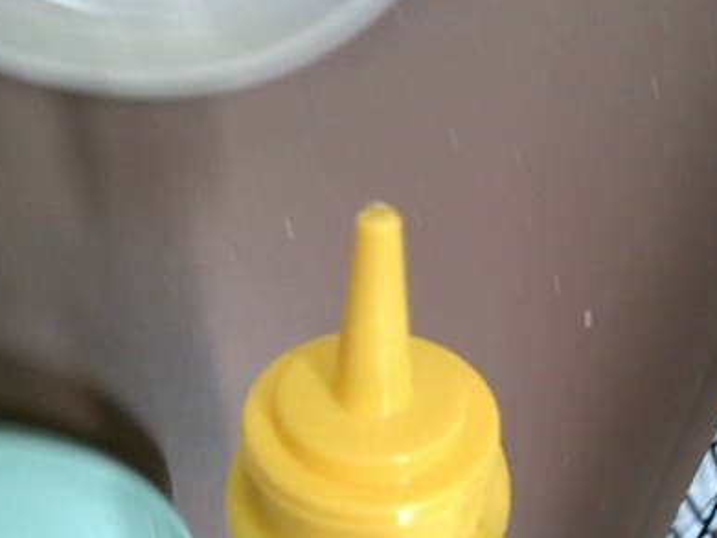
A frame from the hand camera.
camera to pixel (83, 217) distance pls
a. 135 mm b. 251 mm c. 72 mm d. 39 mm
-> b
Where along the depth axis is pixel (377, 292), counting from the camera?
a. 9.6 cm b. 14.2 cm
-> a
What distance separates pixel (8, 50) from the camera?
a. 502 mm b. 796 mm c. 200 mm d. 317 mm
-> c
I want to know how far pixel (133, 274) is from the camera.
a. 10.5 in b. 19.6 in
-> a
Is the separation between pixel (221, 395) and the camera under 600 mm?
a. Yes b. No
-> a
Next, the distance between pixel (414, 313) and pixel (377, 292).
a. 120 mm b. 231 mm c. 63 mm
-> b
